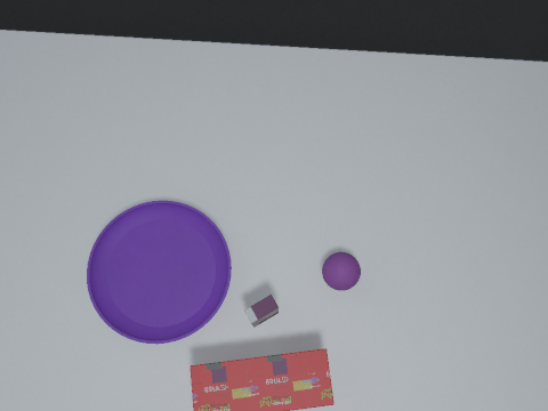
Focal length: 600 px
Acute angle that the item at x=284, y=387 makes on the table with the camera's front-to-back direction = 85°
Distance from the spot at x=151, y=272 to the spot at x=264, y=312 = 0.144 m
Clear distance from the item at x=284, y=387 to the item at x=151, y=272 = 0.030 m
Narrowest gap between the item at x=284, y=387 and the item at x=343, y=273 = 0.061 m
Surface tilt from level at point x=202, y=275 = 0°
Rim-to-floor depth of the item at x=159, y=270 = 0.013 m
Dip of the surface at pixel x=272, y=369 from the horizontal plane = 0°
